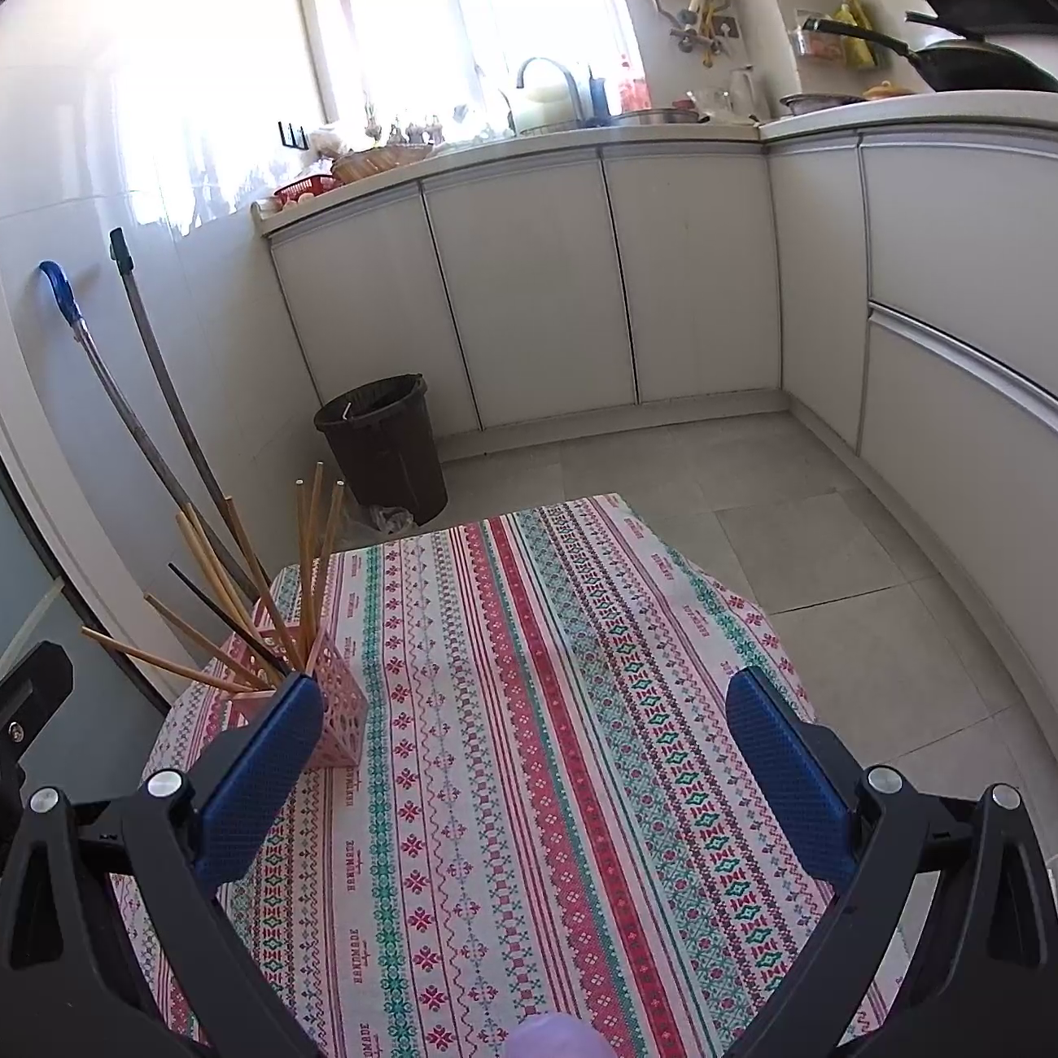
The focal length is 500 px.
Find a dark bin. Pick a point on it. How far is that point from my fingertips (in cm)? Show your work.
Where the fingertips would meet: at (529, 676), depth ≈ 12.9 cm
Dark bin: at (378, 431), depth ≈ 96.9 cm
Ahead = object depth - fingertip depth = 96.9 - 12.9 = 84.0 cm
Right of the fingertips ≈ -29.9 cm
Down from the fingertips ≈ -25.1 cm
Straight-line distance = √(ahead² + right² + down²) = √(84.0² + (-29.9)² + (-25.1)²) = 92.6 cm
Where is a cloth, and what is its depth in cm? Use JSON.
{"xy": [554, 828], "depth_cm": 29.4}
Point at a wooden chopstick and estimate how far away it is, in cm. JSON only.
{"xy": [156, 662], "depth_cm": 25.8}
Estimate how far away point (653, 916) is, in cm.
23.0
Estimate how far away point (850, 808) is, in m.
0.06
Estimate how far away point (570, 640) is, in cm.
41.8
